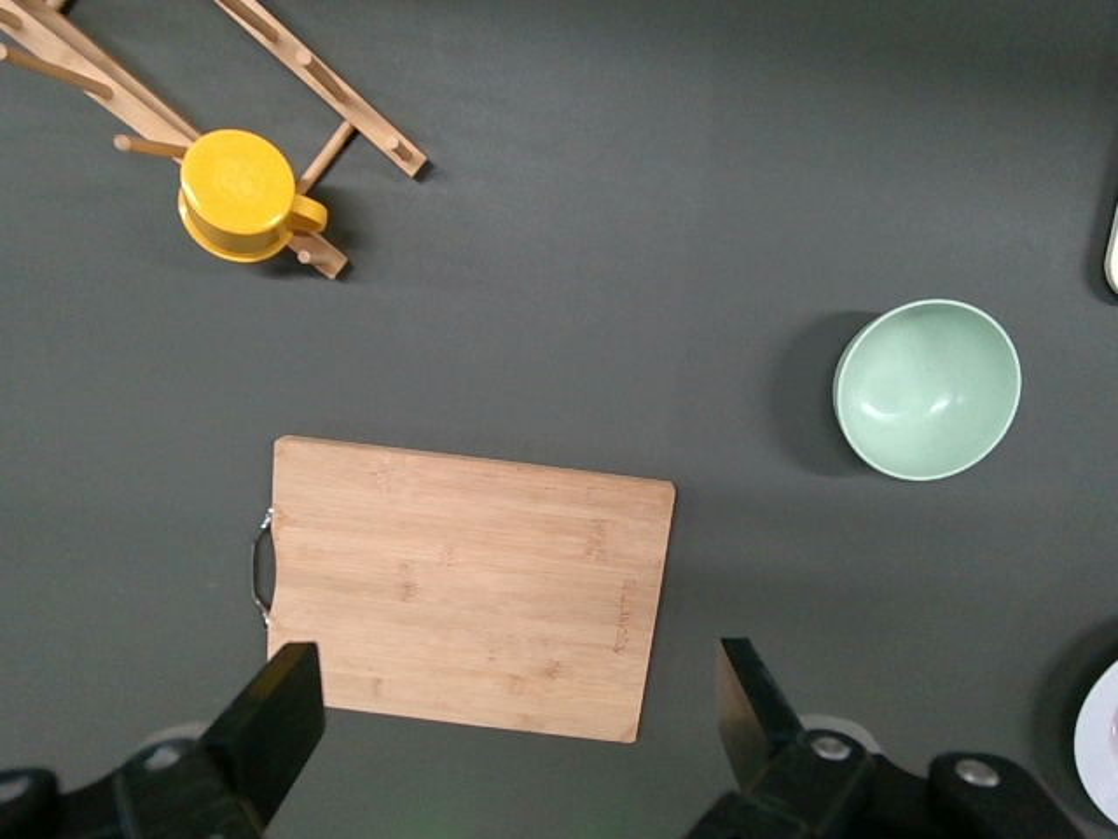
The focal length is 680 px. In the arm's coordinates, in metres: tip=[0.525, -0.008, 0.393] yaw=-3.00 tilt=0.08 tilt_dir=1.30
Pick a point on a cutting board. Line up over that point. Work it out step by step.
Cutting board: pixel (469, 586)
Going straight down, the gripper lands at: (566, 425)
Error right in the image ≈ -0.086 m
Error up in the image ≈ -0.135 m
Image right, in the arm's axes = (cos(yaw), sin(yaw)) = (cos(-3.00), sin(-3.00)) = (-0.990, -0.141)
Image up, in the arm's axes = (-sin(yaw), cos(yaw)) = (0.141, -0.990)
Move = error right * image right + error up * image up = -0.086 * (-0.990, -0.141) + (-0.135) * (0.141, -0.990) = (0.066, 0.146) m
New position = tip + move = (0.525, -0.008) + (0.066, 0.146) = (0.591, 0.138) m
Distance to move = sqrt(0.066^2 + 0.146^2) = 0.160 m
Lined up already (within 0.02 m)? 0.160 >= 0.02, so no
